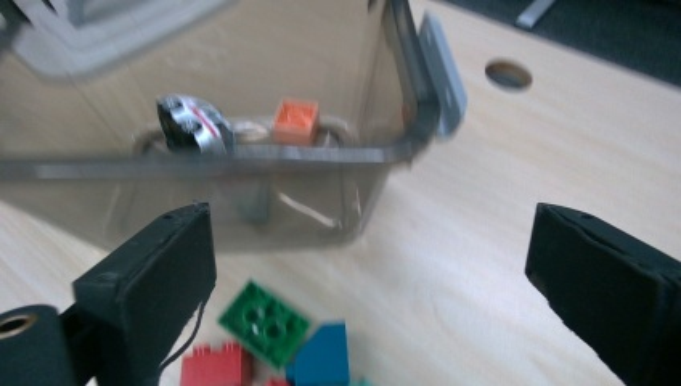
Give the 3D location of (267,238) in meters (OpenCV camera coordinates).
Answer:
(-0.051, 0.032, 0.248)

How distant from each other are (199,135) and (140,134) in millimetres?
96

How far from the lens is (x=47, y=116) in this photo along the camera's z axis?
0.224 metres

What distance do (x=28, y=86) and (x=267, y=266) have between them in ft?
0.606

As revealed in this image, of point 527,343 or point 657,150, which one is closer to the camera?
point 527,343

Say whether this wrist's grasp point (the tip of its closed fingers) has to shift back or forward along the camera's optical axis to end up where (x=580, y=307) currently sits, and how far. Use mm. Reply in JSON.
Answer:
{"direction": "back", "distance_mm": 38}

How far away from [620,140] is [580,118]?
0.039 meters

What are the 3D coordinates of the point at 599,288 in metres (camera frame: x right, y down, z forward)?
(0.053, 0.019, 0.070)

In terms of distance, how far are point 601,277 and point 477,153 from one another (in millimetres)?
255

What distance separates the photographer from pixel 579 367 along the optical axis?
0.714 ft

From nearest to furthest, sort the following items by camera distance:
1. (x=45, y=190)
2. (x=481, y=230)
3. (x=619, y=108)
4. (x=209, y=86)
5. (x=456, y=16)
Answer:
1. (x=45, y=190)
2. (x=481, y=230)
3. (x=209, y=86)
4. (x=619, y=108)
5. (x=456, y=16)

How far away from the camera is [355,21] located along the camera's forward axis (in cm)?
24.2

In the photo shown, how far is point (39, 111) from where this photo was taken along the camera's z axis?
21.8 centimetres

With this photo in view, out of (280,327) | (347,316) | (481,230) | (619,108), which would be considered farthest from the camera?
(619,108)

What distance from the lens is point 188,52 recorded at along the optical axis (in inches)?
10.60

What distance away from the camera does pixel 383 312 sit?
0.232 meters

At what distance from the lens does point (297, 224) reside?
0.745 feet

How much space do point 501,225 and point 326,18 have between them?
0.202 m

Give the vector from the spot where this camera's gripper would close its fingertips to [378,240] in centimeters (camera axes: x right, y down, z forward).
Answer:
(2.0, 2.6, 14.8)

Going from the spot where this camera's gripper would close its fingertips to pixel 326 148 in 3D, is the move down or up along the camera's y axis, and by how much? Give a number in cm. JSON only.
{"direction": "up", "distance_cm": 2.6}

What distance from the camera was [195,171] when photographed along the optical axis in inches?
5.23

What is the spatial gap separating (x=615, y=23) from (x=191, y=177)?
6.742 feet

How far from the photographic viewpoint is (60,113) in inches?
9.22

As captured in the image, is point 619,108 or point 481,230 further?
point 619,108

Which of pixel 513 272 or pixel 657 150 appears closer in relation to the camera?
pixel 513 272

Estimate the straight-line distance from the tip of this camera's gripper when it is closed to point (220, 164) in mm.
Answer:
61

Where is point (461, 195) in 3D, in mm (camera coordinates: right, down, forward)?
(100, 1, 283)
